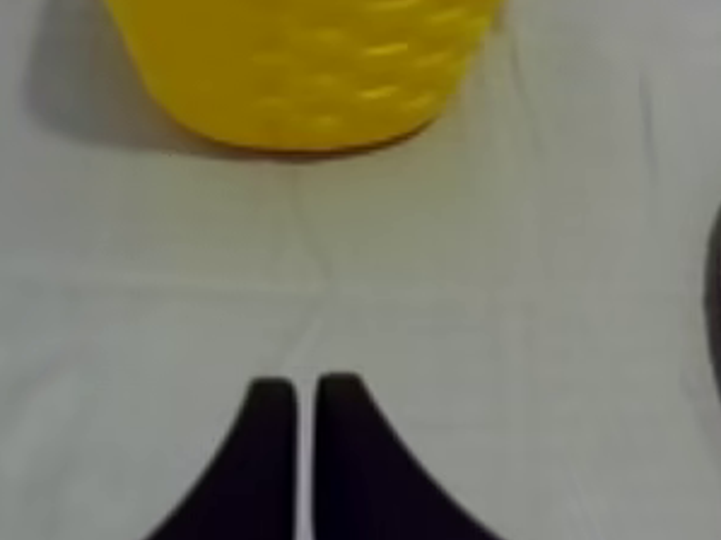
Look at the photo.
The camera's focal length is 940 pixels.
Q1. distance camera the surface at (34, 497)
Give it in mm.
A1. Around 310 mm.

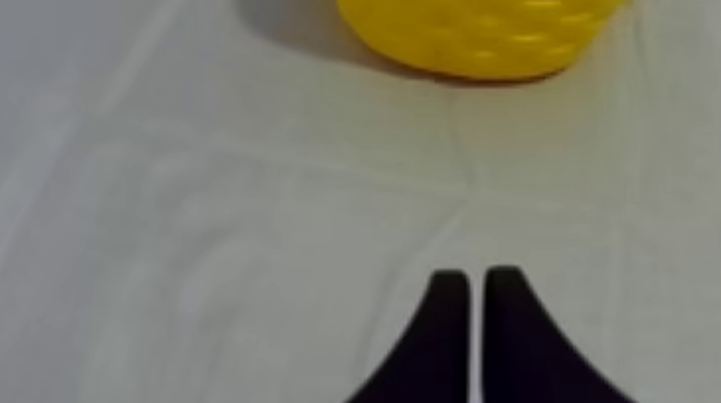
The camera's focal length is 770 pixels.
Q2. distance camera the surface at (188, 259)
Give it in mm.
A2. Around 346 mm.

